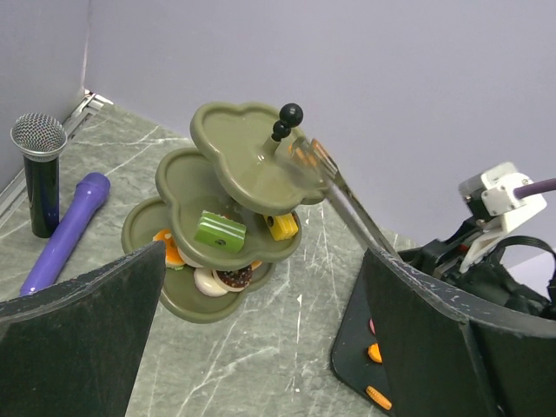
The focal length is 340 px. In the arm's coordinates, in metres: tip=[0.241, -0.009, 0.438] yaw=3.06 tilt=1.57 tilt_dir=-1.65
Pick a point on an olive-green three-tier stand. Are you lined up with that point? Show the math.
Olive-green three-tier stand: pixel (234, 177)
Where the gripper would land if lowered vertically: (122, 404)
Offset right in the picture ≈ 0.028 m
Offset up in the picture ≈ 0.193 m
Picture right, in the arm's axes = (cos(yaw), sin(yaw)) = (cos(3.06), sin(3.06)) = (-0.997, 0.082)
Picture up, in the arm's axes = (-sin(yaw), cos(yaw)) = (-0.082, -0.997)
Move = offset right × picture right + offset up × picture up = 0.028 × (-0.997, 0.082) + 0.193 × (-0.082, -0.997) = (-0.044, -0.190) m
New position = tip + move = (0.241, -0.009) + (-0.044, -0.190) = (0.197, -0.199) m
Distance to move = √((-0.044)² + (-0.190)²) = 0.195 m
Lined up (within 0.02 m)? 0.195 ≥ 0.02, so no
